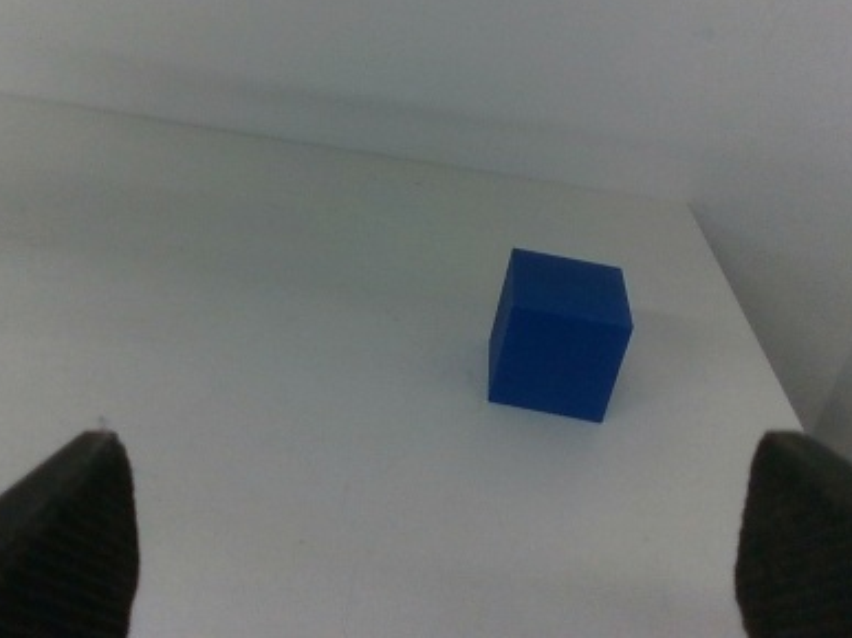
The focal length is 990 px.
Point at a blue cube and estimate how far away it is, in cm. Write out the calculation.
Pixel: (560, 333)
Edges: (546, 410), (575, 261)
Span in pixels = √((575 - 546)² + (410 - 261)²) = 152 px
Physical span ≈ 6.5 cm
Distance = focal length · physical span / span in pixels = 990 · 6.5 / 152 = 42.3 cm
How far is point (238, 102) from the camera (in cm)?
63.6
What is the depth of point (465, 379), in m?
0.447
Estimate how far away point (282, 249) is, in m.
0.518
